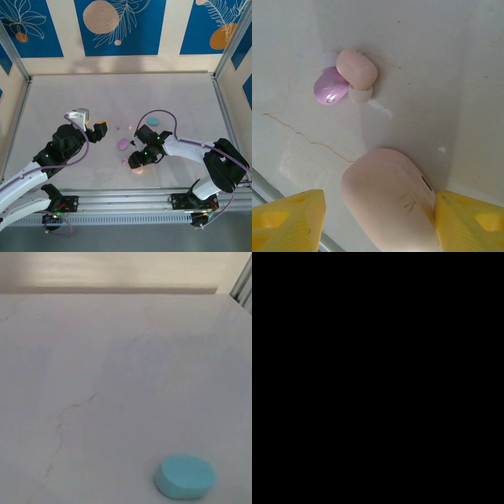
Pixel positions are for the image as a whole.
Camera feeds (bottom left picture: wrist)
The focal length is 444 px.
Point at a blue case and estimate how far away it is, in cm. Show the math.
Location: (185, 476)
Edge pixels: (154, 476), (215, 476)
Size in the image = 215 - 154 = 61 px
Actual size ≈ 6.2 cm
Depth = focal length * actual size / size in the image = 444 * 6.2 / 61 = 45.1 cm
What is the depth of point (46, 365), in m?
0.545
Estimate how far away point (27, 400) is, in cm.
49.0
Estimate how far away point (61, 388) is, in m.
0.520
